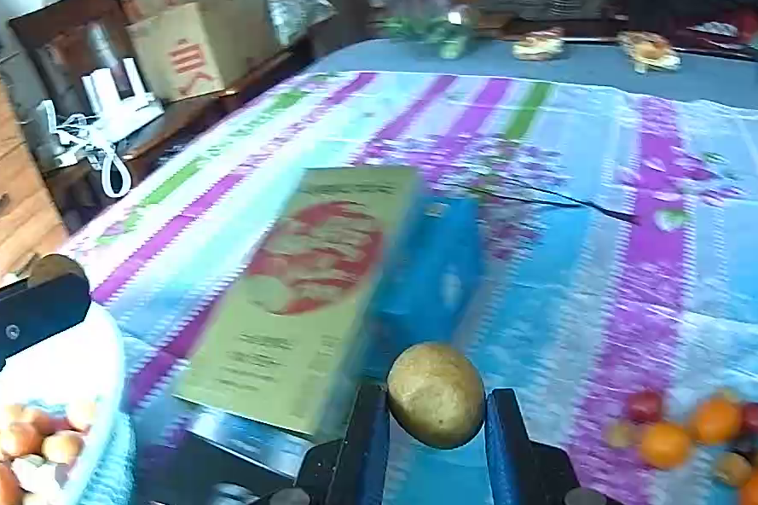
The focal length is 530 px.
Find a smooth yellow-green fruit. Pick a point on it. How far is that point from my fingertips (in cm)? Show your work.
Where the fingertips would meet: pixel (439, 415), depth ≈ 12.9 cm
Smooth yellow-green fruit: pixel (435, 386), depth ≈ 11.2 cm
Forward = object depth − fingertip depth = 11.2 − 12.9 = -1.7 cm
Right of the fingertips ≈ -0.1 cm
Down from the fingertips ≈ -1.2 cm
Straight-line distance = √(forward² + right² + down²) = √((-1.7)² + (-0.1)² + (-1.2)²) = 2.1 cm
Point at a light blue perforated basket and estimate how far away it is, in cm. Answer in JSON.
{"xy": [79, 362], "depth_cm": 40.6}
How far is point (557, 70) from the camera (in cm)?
100.6
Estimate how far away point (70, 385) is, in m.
0.415
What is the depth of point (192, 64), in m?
1.496
